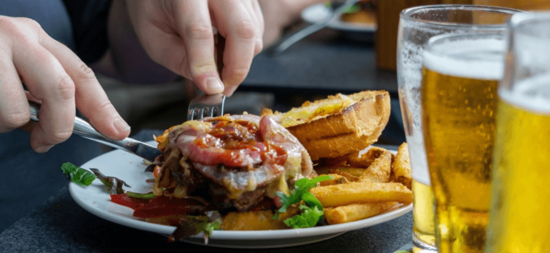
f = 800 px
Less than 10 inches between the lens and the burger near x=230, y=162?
No
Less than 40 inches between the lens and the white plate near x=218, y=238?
Yes
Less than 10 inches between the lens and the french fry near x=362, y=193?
No
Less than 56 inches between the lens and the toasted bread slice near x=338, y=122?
Yes
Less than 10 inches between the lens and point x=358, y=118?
No
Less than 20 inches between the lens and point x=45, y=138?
No
